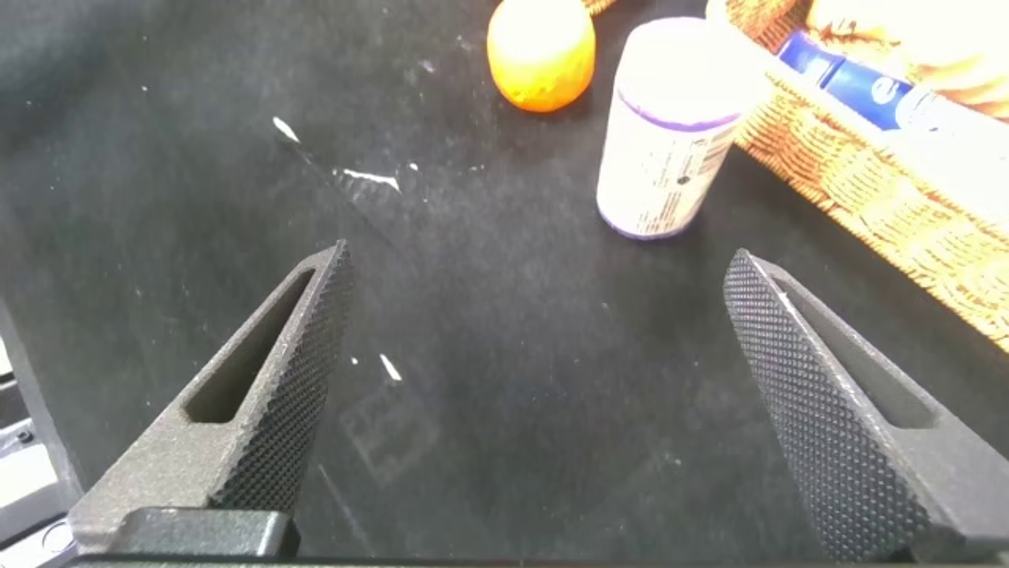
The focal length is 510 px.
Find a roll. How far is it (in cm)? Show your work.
Position in the image: (670, 130)
Edges: (612, 103), (725, 157)
Apparent size = √((725 - 612)² + (157 - 103)²) = 125 px
Physical size ≈ 6.1 cm
Depth = focal length × physical size / apparent size = 510 × 6.1 / 125 = 24.9 cm
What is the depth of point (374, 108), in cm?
38.8
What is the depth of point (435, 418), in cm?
29.7
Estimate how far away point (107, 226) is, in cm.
37.6
